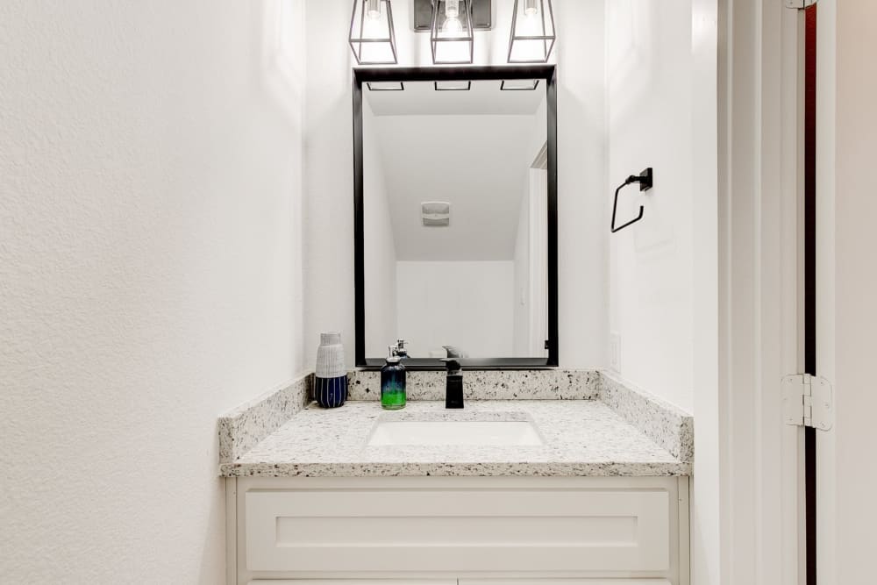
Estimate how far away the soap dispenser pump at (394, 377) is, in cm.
144.2
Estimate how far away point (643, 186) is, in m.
1.221
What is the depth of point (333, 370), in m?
1.450
